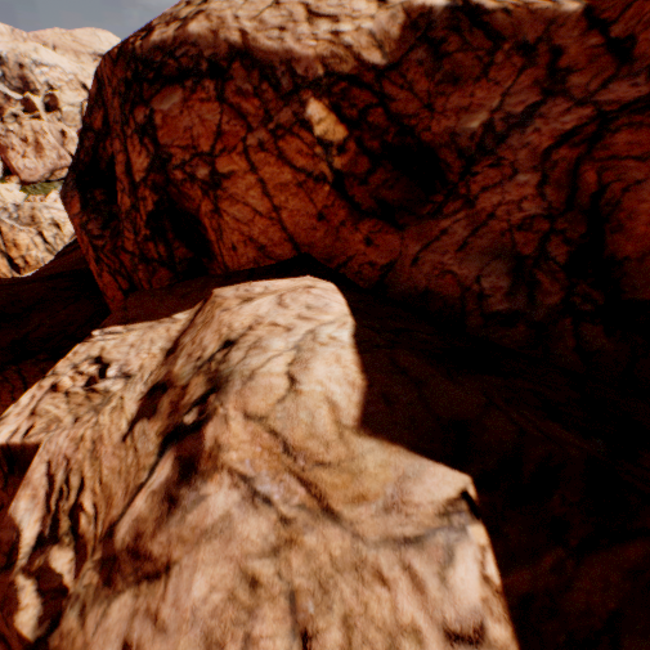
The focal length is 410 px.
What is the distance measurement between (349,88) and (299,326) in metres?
5.04

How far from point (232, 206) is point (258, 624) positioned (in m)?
7.94

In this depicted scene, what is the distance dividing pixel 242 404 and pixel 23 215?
4527 centimetres

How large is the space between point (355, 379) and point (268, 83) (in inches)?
258

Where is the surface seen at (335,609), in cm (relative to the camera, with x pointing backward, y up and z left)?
(-369, -269, -10)

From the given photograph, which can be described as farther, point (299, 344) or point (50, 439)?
point (50, 439)

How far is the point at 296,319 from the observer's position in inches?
258

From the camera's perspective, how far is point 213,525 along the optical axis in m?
4.38

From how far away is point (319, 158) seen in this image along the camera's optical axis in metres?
8.46

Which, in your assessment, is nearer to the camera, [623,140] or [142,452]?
[142,452]

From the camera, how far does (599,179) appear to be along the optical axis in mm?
6860

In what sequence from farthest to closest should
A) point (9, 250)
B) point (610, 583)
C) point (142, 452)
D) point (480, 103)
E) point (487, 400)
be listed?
point (9, 250), point (480, 103), point (142, 452), point (487, 400), point (610, 583)

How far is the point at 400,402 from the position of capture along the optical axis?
4932 millimetres

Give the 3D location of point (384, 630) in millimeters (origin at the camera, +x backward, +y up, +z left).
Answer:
(-3531, -2776, -540)

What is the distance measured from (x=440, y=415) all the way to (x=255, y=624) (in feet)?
9.45

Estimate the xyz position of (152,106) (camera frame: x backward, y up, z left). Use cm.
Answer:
(-957, 481, 382)

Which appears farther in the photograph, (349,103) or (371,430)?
(349,103)

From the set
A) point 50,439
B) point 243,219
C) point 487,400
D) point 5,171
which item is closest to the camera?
point 487,400

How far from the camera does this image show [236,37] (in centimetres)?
869

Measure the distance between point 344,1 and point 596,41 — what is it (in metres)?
4.69

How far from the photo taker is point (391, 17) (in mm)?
8286

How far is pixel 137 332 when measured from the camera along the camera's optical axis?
8.99 m

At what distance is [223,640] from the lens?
12.0 feet
